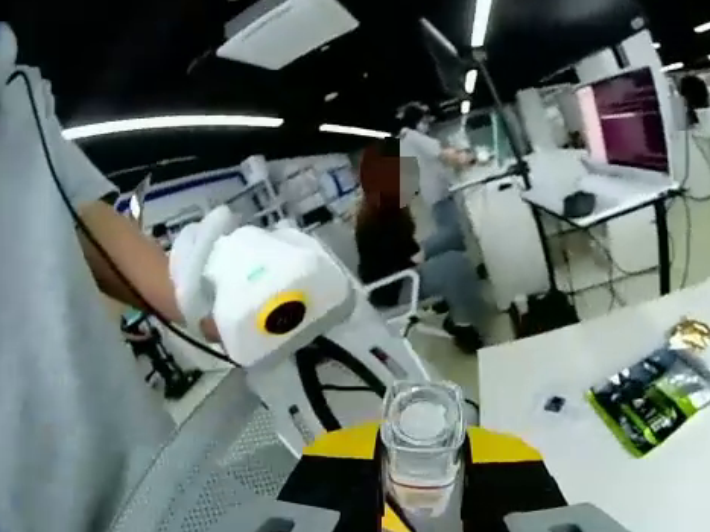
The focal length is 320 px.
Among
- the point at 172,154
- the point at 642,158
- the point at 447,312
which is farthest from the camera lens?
the point at 172,154

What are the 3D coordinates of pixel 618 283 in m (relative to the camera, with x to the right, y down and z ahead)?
(1.553, 0.090, 1.452)

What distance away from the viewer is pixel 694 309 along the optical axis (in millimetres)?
256

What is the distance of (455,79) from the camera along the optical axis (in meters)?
1.19

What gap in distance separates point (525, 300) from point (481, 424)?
4.906 ft

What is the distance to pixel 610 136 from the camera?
1.714ft

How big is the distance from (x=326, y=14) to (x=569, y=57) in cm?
215.9

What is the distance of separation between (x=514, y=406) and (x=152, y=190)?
5.15 meters

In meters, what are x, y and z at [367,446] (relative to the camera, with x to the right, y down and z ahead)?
(0.002, 0.054, 0.087)

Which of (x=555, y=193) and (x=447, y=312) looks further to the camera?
(x=447, y=312)

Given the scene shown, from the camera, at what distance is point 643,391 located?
0.21m

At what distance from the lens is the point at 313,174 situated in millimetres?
5508

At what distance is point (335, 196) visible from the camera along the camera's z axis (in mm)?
5666

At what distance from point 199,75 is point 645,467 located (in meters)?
3.51

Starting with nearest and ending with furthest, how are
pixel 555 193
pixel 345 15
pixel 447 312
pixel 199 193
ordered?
pixel 555 193
pixel 447 312
pixel 345 15
pixel 199 193

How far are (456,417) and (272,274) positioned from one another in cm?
9.2

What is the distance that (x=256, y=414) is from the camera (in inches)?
8.08

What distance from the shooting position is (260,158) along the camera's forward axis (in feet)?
16.03

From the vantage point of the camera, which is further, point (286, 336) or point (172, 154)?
point (172, 154)

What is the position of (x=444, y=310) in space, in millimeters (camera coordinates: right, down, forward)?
(471, 238, 1642)

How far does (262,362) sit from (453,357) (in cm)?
153.1

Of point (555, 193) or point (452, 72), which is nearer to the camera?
point (555, 193)

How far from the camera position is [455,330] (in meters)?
1.60
